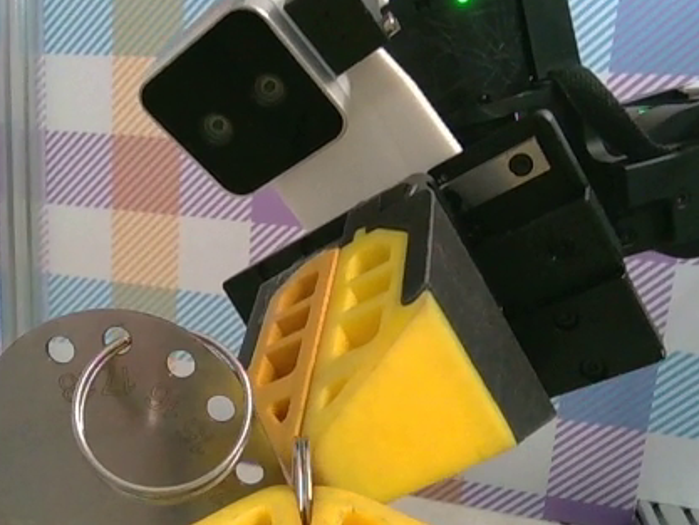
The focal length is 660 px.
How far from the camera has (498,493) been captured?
0.73 meters

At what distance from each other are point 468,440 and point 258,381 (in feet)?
0.15

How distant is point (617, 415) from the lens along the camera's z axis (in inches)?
27.36

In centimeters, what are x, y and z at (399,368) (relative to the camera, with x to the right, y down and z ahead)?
(0.8, 1.8, 11.3)

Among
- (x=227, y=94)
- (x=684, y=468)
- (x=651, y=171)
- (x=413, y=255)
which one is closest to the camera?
(x=413, y=255)

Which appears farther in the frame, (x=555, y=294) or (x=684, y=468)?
(x=684, y=468)

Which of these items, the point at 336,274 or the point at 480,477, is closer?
the point at 336,274

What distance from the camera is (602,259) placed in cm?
16.8

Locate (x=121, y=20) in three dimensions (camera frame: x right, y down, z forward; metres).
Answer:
(-0.259, -0.274, 0.733)

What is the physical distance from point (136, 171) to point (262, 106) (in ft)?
2.10

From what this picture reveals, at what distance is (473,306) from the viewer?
135mm

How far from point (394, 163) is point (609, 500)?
64.9 cm

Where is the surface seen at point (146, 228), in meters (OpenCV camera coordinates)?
(-0.242, -0.040, 0.770)

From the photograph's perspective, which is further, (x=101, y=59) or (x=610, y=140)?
(x=101, y=59)

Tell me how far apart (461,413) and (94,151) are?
29.23 inches

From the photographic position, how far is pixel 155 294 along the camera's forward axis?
781 millimetres

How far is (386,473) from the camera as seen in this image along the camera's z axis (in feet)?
0.36

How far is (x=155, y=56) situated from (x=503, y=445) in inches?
28.08

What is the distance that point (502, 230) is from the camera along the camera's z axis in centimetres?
17.6

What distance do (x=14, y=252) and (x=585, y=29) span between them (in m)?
0.68

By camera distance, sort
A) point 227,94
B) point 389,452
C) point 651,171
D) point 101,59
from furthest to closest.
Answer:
point 101,59 > point 651,171 > point 227,94 > point 389,452

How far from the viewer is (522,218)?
175 millimetres

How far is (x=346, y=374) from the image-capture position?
0.12m
